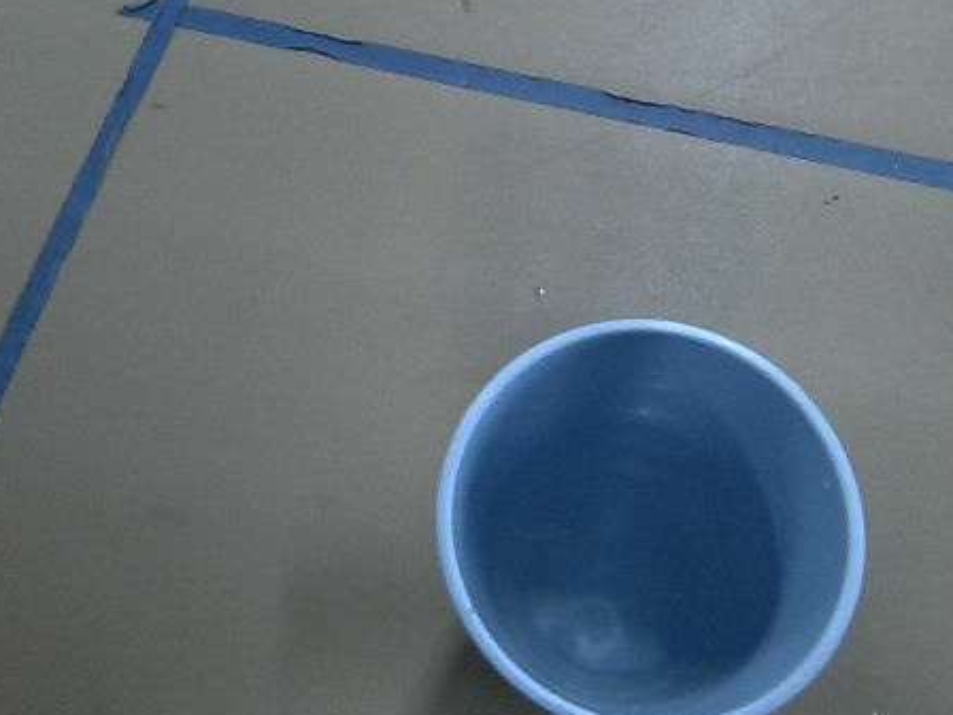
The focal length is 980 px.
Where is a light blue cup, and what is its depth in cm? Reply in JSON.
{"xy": [651, 535], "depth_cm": 27.1}
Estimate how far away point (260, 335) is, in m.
0.31
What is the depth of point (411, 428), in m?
0.30
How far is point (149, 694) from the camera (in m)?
0.27
